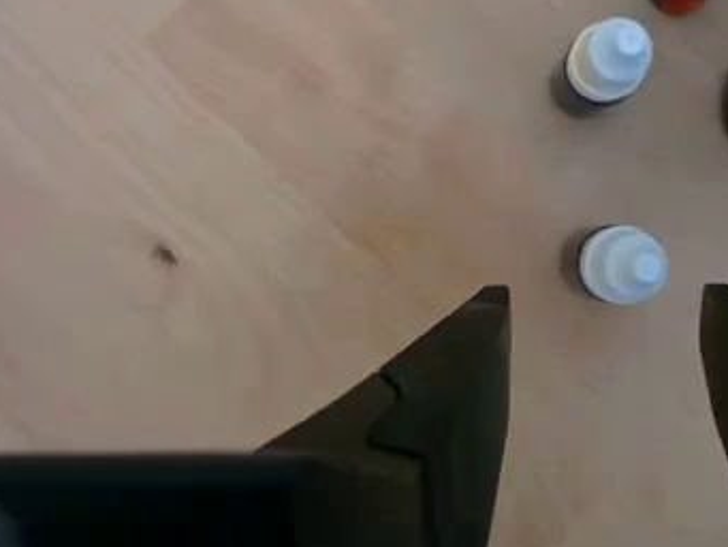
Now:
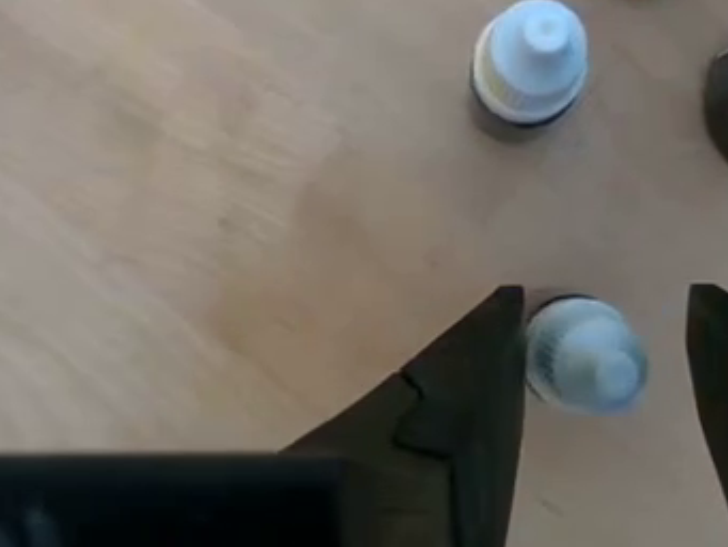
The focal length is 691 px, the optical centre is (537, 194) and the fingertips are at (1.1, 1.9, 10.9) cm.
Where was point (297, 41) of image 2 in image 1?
[429, 30]
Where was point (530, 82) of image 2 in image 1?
[616, 72]
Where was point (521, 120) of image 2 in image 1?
[598, 100]
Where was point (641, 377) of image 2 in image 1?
[664, 273]
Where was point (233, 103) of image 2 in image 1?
[380, 72]
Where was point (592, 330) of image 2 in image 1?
[630, 241]
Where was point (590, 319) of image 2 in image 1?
[629, 235]
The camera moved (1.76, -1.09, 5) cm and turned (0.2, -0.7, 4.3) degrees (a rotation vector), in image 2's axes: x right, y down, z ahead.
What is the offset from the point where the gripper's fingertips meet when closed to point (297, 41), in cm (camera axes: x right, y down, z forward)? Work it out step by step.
Same point in image 1: (429, 30)
Lens distortion: small
Without the rotation = (429, 30) rotated by (-0.2, 0.7, -4.3) degrees = (426, 41)
Disparity in x = 426 - 297 = 129 px
Pixels from centre = 426 - 537 = -111 px
Depth = (focal length * move right - pixels from centre * move ahead) / disparity = (691 * 1.76 - (-111) * 5) / 129 = (1216.16 - (-555)) / 129 = 1771.16 / 129 = 13.7 cm
Right of the camera = (x - centre x) * depth / focal length = (297 - 537) * 13.7 / 691 = -4.8 cm
Down from the camera = (y - centre y) * depth / focal length = (41 - 194) * 13.7 / 691 = -3.0 cm
From the fingertips = (right, down, depth) - fingertips = (-4.8, -3.0, 13.7) - (1.1, 1.9, 10.9) = (-5.9, -4.9, 2.8) cm
Would the fingertips close on that exact spot? no
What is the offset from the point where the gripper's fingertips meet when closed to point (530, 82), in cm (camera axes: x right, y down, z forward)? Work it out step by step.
Same point in image 1: (616, 72)
Lens distortion: small
Without the rotation = (616, 72) rotated by (-0.2, 0.7, -4.3) degrees = (615, 68)
Disparity in x = 615 - 530 = 85 px
Pixels from centre = 615 - 537 = 78 px
Depth = (focal length * move right - pixels from centre * move ahead) / disparity = (691 * 1.76 - 78 * 5) / 85 = (1216.16 - 390) / 85 = 826.16 / 85 = 9.7 cm
Right of the camera = (x - centre x) * depth / focal length = (530 - 537) * 9.7 / 691 = -0.1 cm
Down from the camera = (y - centre y) * depth / focal length = (82 - 194) * 9.7 / 691 = -1.6 cm
From the fingertips = (right, down, depth) - fingertips = (-0.1, -1.6, 9.7) - (1.1, 1.9, 10.9) = (-1.2, -3.5, -1.2) cm
Would the fingertips close on that exact spot? no
